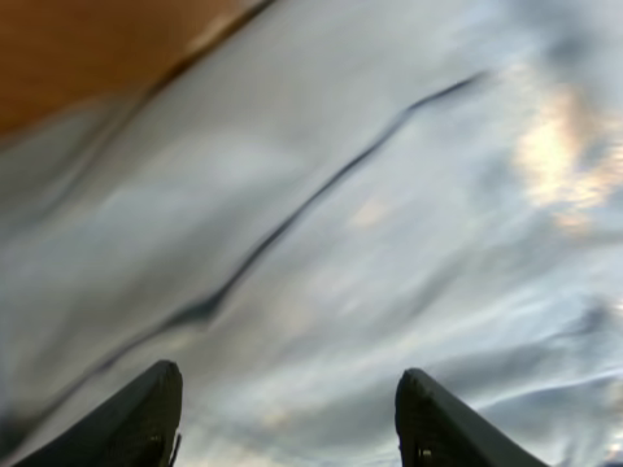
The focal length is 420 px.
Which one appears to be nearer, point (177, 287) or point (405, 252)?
point (177, 287)

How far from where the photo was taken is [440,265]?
17.7 cm

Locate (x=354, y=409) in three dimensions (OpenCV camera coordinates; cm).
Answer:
(1.9, 7.8, 18.8)

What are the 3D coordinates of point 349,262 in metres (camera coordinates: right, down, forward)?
(0.015, 0.011, 0.166)

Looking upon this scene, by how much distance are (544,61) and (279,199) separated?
0.372ft

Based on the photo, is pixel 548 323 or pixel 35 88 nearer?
pixel 35 88

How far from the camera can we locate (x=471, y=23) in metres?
0.151

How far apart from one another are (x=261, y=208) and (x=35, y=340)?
92 mm

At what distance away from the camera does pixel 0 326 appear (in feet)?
0.454

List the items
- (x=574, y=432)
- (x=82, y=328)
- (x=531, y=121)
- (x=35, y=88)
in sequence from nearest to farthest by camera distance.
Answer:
(x=35, y=88)
(x=82, y=328)
(x=531, y=121)
(x=574, y=432)

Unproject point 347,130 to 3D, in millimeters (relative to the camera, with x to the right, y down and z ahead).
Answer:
(13, -37, 151)

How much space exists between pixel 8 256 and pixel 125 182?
45 millimetres

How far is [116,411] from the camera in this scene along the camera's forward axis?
6.7 centimetres

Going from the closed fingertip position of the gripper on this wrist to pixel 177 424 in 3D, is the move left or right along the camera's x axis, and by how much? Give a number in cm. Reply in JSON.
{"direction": "left", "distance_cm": 2.5}

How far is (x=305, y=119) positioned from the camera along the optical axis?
146 mm

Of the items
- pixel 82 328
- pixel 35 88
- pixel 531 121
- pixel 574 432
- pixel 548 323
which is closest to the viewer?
pixel 35 88

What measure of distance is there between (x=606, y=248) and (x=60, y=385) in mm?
238

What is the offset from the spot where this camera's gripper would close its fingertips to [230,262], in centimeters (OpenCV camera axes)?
(-2.4, -2.3, 5.8)

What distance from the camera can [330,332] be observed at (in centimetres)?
17.3

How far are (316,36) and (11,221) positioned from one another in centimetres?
11.6

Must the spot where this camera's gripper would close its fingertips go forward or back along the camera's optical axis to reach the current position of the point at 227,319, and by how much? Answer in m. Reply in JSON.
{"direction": "forward", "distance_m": 0.065}

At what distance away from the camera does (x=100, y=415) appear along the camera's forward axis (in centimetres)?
6.5

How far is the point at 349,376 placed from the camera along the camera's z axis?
0.596 feet

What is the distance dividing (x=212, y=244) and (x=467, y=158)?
4.05 inches

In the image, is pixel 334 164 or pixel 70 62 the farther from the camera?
pixel 334 164

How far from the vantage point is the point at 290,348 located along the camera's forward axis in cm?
17.0

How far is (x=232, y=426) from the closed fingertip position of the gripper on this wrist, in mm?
96
